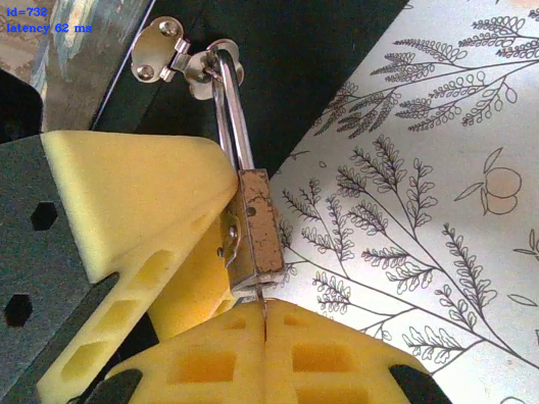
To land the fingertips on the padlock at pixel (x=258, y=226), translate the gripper zero centimetres to the left, two centimetres up and one centimetre forward.
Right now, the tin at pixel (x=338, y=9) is eleven centimetres from the gripper tips.
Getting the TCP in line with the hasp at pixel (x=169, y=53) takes three centimetres to the left and five centimetres up.
